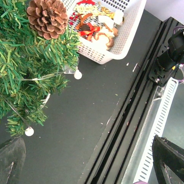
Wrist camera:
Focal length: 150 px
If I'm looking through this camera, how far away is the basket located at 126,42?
Approximately 0.436m.
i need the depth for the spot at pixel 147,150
Approximately 0.437m.
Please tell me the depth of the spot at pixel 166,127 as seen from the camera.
Approximately 0.488m.
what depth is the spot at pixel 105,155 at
Approximately 0.405m.
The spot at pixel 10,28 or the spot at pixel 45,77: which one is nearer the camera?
The spot at pixel 10,28.
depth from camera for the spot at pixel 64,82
Approximately 0.236m.
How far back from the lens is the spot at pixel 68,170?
Approximately 0.361m.
